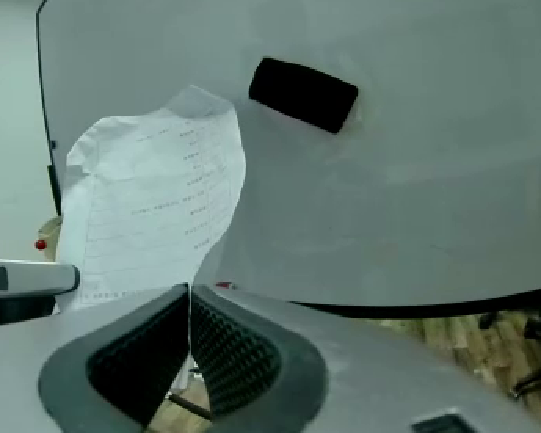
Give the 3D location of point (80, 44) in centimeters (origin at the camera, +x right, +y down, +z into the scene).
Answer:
(-43.7, -41.5, 34.9)

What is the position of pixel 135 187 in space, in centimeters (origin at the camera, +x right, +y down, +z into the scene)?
(-11.7, -2.3, 18.4)

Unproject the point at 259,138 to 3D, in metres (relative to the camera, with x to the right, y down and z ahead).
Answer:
(-0.011, -0.100, 0.303)

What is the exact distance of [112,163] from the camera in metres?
0.18

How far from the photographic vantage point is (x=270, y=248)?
351mm

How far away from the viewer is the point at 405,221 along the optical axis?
284 mm

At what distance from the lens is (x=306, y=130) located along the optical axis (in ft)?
0.93

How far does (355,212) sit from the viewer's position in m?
0.30

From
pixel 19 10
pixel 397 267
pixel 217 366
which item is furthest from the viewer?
pixel 19 10

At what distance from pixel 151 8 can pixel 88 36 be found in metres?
0.23

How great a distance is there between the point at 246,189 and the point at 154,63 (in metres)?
0.27

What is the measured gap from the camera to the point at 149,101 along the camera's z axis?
0.34m

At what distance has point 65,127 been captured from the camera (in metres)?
0.46

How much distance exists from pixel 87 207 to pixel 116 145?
7.0 centimetres

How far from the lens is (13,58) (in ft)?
2.82

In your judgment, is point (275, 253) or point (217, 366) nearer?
point (217, 366)

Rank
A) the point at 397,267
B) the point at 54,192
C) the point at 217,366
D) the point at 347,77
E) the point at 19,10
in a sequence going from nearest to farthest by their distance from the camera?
the point at 217,366 → the point at 347,77 → the point at 397,267 → the point at 54,192 → the point at 19,10

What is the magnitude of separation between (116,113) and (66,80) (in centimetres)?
27.1

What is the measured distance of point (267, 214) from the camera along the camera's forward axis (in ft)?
1.10

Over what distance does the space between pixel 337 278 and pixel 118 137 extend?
31.8 cm

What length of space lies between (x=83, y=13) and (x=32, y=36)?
190.2 cm

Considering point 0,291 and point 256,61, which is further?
point 256,61

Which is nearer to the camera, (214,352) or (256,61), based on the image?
(214,352)
